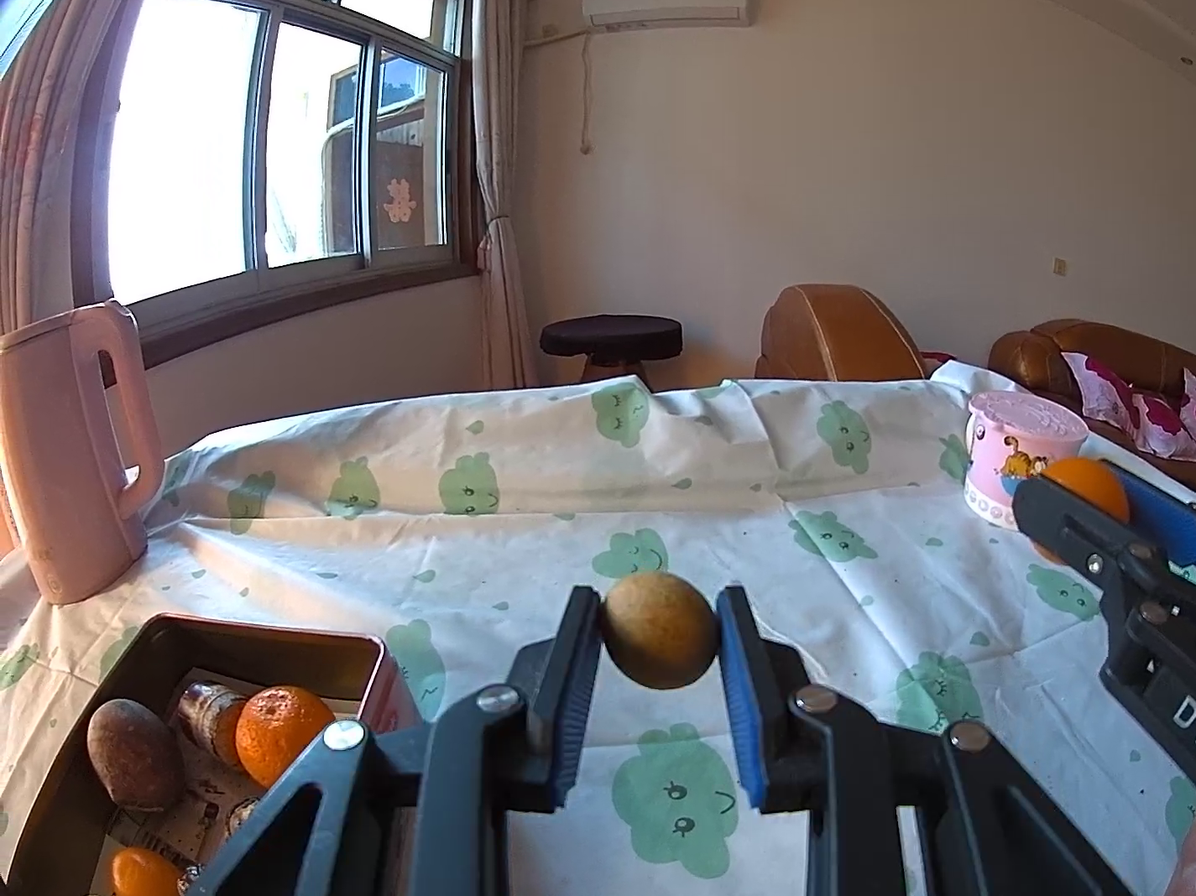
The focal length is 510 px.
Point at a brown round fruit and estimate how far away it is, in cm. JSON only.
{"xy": [660, 631], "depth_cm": 10.4}
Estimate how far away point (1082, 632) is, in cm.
21.0
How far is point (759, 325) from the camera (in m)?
2.369
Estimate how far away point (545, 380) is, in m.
2.416
